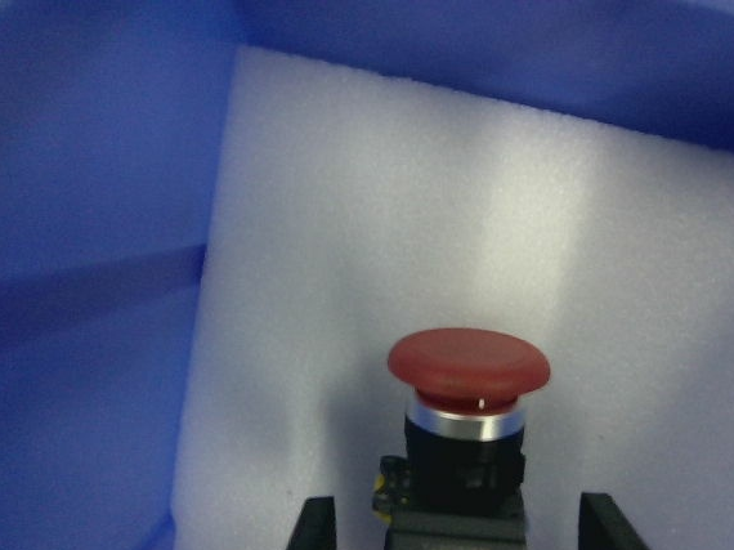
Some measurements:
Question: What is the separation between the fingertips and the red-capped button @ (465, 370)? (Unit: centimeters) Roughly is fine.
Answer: Approx. 5 centimeters.

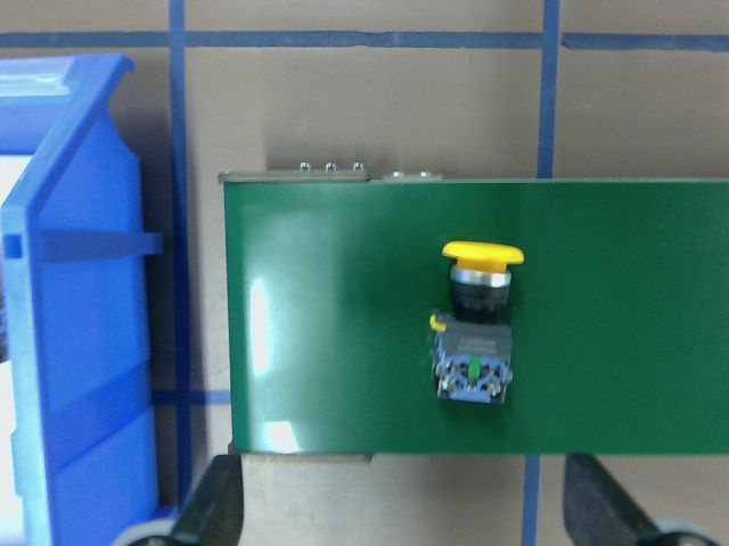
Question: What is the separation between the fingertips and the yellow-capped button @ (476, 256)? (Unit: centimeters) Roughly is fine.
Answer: Approx. 14 centimeters.

